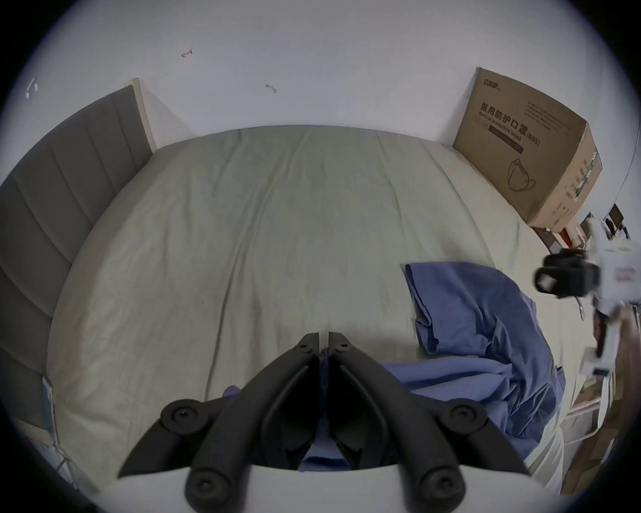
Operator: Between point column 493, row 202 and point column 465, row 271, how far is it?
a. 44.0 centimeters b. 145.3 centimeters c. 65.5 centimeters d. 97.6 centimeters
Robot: a. 44.0 centimeters
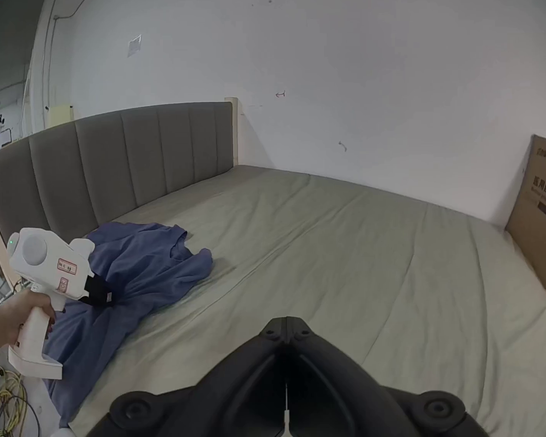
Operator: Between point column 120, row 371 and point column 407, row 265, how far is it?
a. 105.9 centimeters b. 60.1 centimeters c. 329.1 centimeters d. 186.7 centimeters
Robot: b. 60.1 centimeters
